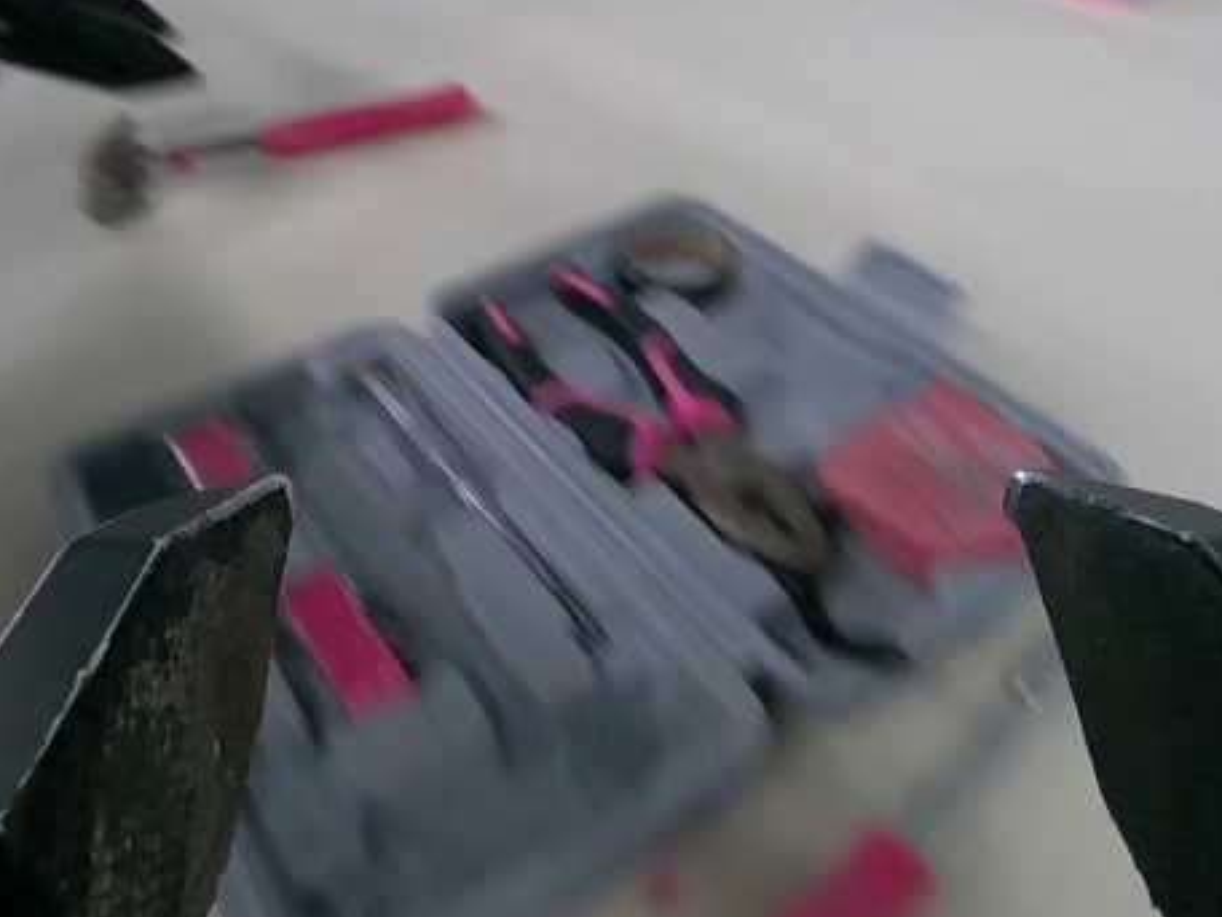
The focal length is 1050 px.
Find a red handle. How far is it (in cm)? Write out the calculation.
Location: (368, 121)
Endpoints: (258, 144), (473, 99)
Size in pixels = √((473 − 258)² + (144 − 99)²) = 220 px
Actual size ≈ 10.0 cm
Distance from the camera = focal length × actual size / size in pixels = 1050 × 10.0 / 220 = 47.7 cm
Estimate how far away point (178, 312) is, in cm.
39.4
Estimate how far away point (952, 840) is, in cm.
22.6
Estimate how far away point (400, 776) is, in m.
0.234
